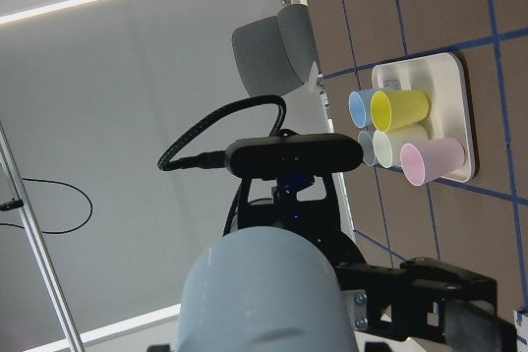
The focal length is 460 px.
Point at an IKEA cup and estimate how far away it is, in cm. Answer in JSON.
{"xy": [394, 109], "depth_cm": 82.6}
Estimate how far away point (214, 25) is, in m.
2.282
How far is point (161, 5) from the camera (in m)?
2.249
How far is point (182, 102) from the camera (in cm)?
235.3
